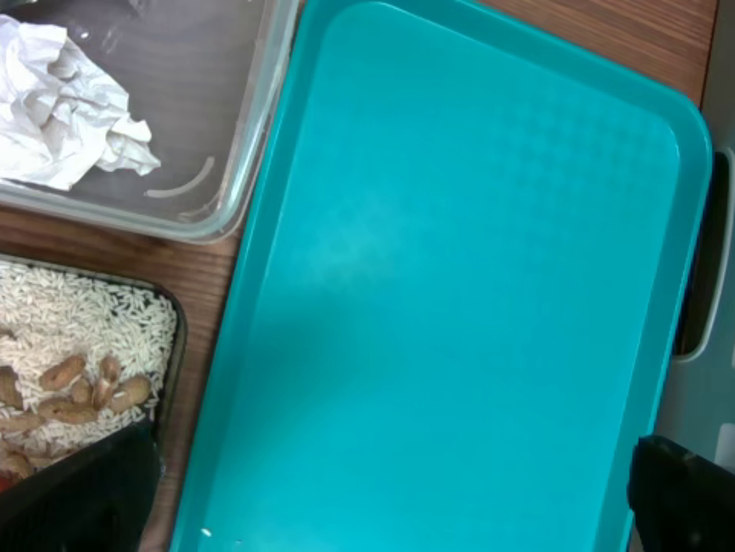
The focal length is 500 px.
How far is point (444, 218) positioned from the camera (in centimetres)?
31.3

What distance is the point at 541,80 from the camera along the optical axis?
0.324 m

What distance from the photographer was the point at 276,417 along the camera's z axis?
293mm

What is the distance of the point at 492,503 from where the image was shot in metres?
0.329

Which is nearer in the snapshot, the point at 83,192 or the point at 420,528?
the point at 83,192

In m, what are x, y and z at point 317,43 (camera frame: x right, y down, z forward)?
(-0.028, -0.134, 0.288)

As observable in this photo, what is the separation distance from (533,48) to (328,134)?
0.145 meters

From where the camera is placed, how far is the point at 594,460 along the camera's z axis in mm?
348

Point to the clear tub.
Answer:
(248, 169)

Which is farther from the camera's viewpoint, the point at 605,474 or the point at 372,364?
the point at 605,474

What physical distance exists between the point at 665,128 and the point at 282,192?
27.8 cm

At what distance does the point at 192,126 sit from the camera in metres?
0.275

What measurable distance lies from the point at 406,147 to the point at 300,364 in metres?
0.145

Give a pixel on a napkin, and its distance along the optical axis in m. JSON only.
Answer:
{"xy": [28, 100], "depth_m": 0.223}

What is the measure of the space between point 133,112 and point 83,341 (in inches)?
4.81

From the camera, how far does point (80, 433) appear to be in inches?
10.33

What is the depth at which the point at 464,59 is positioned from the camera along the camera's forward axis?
12.28 inches

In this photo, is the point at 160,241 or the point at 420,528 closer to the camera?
the point at 160,241

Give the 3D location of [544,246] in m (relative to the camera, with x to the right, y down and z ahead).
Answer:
(0.120, -0.020, 0.331)
